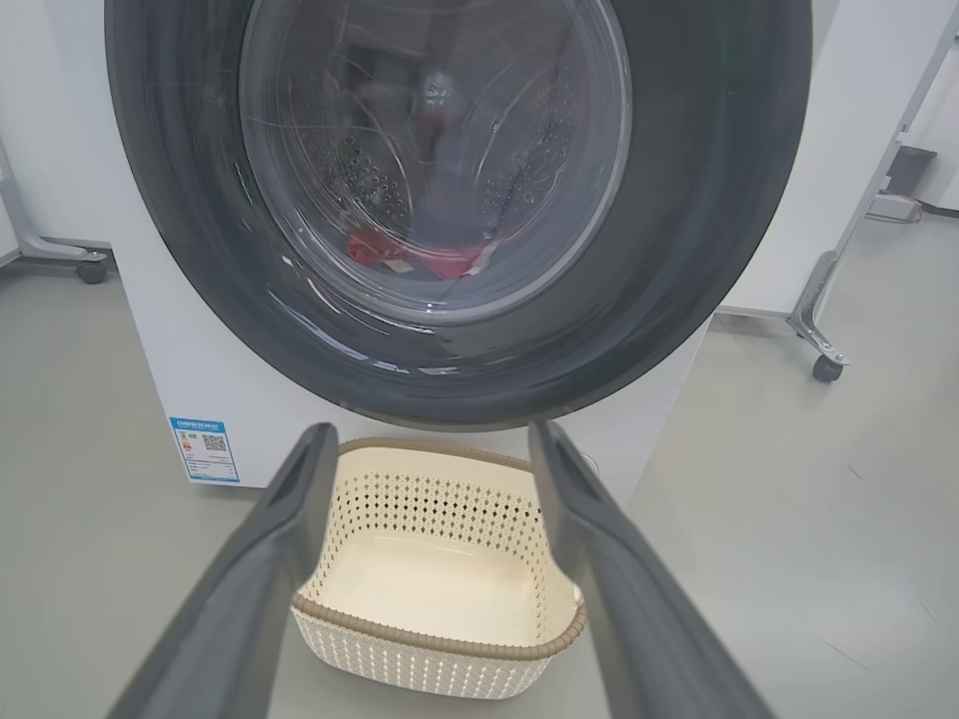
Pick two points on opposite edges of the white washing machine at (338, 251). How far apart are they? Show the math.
Actual span ≈ 53.1 cm
Opposite edges: (114, 251), (752, 251)
Apparent span = 752 − 114 = 638 px
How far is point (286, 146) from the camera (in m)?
0.428
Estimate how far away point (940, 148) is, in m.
2.285
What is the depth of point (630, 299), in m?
0.402
